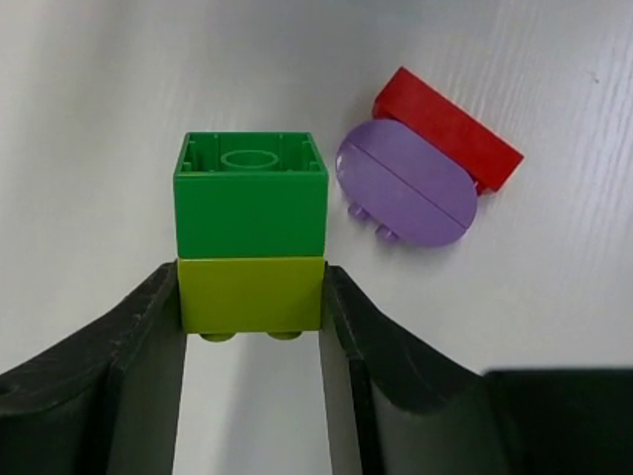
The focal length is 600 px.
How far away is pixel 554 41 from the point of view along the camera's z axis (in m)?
0.274

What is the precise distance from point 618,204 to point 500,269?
0.197 feet

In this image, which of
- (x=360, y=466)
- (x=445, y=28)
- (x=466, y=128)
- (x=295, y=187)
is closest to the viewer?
(x=360, y=466)

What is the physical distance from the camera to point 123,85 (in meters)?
0.283

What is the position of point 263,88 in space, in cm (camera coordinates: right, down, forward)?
(-2.5, -7.1, 28.0)

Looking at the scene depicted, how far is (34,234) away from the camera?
0.936ft

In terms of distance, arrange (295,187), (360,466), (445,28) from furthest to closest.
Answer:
(445,28), (295,187), (360,466)

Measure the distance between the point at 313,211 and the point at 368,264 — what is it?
158mm

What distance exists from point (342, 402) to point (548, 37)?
23.5 cm

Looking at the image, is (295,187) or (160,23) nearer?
(295,187)

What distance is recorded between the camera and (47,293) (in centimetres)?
28.5

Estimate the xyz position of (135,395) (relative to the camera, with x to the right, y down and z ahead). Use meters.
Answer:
(-0.028, 0.024, 0.092)

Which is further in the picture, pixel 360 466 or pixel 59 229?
pixel 59 229

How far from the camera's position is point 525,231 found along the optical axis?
27.5 cm

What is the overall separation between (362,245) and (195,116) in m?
0.101

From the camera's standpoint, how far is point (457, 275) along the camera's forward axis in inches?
10.89

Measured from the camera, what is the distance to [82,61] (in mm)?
284

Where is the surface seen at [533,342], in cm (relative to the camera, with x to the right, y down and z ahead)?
(9.7, 4.7, 27.6)

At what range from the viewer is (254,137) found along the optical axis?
0.463 feet

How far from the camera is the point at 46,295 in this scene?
0.936ft

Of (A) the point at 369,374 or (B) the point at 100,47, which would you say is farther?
(B) the point at 100,47

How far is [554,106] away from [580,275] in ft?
0.253

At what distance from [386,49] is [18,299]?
21.6cm
